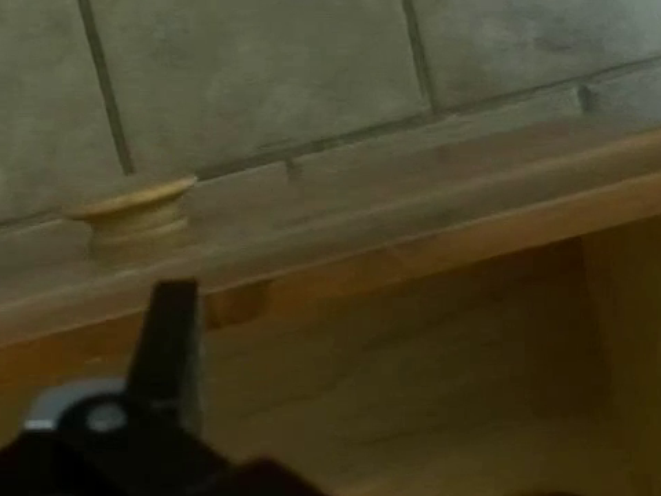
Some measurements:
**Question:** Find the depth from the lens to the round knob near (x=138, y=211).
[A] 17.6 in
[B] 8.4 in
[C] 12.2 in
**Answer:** C

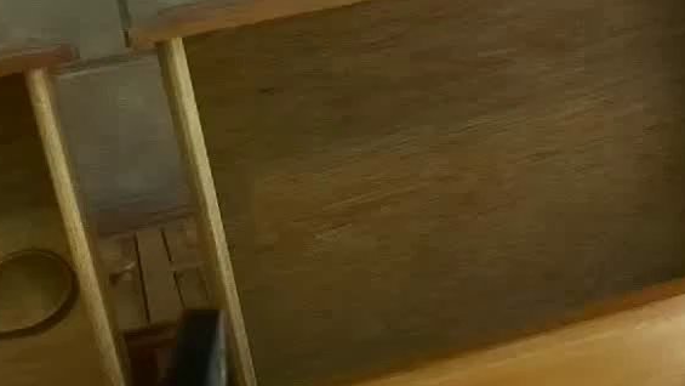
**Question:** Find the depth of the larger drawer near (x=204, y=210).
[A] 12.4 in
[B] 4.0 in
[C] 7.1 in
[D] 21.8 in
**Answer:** D

